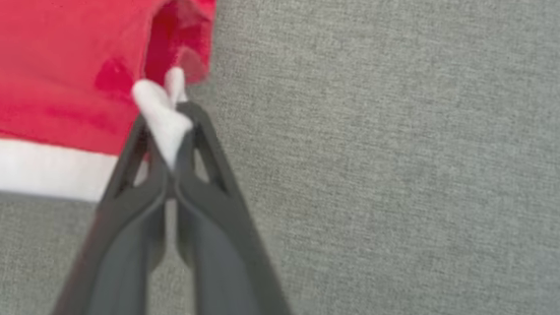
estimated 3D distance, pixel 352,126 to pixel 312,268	6 centimetres.
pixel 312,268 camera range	21 centimetres.
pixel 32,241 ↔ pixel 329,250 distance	12 centimetres.
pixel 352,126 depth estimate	22 centimetres.
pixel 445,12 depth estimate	23 centimetres.
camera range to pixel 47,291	20 centimetres.
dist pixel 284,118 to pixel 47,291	12 centimetres.
